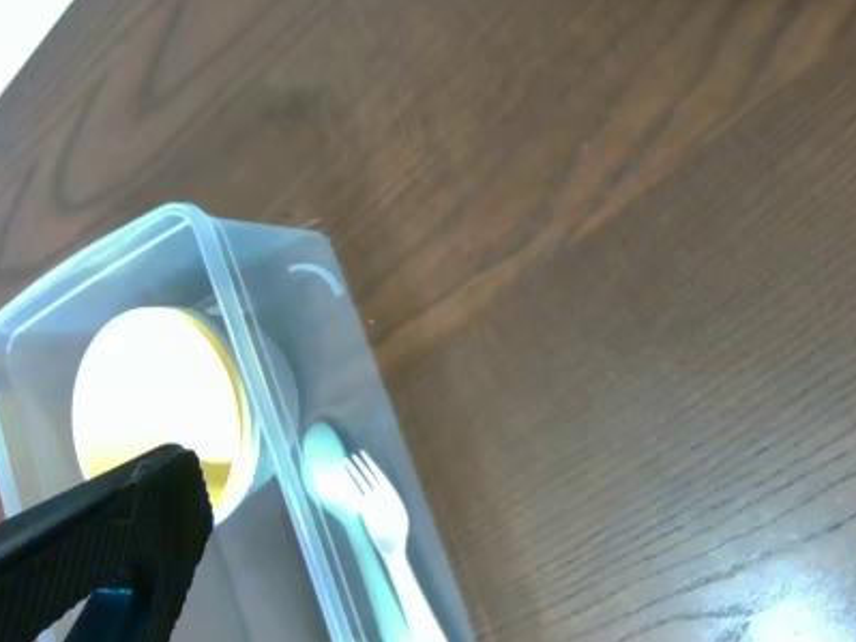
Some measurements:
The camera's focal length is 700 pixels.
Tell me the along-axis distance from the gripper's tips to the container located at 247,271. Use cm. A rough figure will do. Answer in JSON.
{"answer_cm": 20}
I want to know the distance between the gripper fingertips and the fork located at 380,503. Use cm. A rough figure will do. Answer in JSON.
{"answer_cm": 31}
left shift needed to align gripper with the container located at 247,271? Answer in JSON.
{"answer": true}
